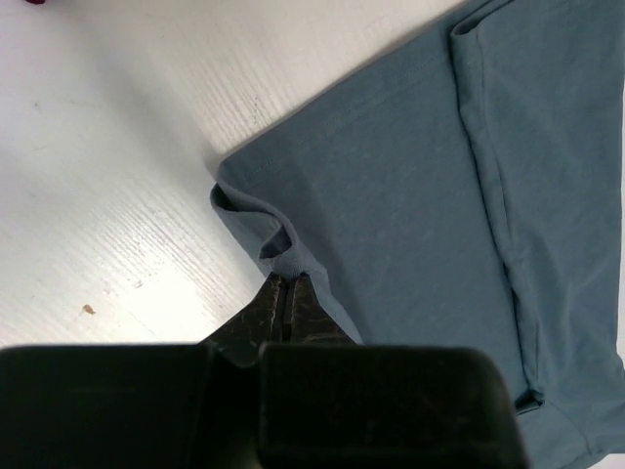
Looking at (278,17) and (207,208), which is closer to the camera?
(278,17)

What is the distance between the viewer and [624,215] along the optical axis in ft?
1.09

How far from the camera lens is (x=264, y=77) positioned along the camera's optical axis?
190mm

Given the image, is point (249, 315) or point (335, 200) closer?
point (249, 315)

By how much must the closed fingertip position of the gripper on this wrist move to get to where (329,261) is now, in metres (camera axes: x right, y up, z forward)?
(0.021, 0.002, 0.103)

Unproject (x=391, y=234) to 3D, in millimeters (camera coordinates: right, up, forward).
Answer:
(58, 2, 259)

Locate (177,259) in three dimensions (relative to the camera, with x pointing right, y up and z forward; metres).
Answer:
(-0.072, -0.012, 0.214)

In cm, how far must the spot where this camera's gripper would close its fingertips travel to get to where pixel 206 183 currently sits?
8.4

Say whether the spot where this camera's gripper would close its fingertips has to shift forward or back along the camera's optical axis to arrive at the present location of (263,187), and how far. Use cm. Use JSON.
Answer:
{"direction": "forward", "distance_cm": 6.9}

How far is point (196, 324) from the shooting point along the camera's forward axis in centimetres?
23.6

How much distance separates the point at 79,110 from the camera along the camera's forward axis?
0.17m

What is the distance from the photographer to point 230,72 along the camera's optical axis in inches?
7.27

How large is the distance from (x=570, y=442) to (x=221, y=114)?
0.53m

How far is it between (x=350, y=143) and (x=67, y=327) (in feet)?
0.62

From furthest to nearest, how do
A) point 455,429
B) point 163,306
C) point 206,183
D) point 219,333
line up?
point 163,306
point 206,183
point 219,333
point 455,429

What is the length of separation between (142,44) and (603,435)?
1.982 ft

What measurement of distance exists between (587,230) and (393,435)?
0.39 meters

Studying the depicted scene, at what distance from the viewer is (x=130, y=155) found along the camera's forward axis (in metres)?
0.18

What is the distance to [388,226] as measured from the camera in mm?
255

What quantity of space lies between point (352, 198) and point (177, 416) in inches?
8.38

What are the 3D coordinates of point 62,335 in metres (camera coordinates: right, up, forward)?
(-0.135, -0.054, 0.210)

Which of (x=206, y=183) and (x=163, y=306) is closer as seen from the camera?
(x=206, y=183)

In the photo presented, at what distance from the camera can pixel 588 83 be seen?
271 millimetres

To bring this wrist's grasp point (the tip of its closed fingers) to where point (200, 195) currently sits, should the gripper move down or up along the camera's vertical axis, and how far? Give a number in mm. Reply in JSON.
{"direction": "up", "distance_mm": 39}

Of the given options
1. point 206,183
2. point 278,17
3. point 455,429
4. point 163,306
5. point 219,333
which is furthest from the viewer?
point 163,306

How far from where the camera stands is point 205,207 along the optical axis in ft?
0.68

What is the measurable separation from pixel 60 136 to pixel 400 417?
0.19 meters
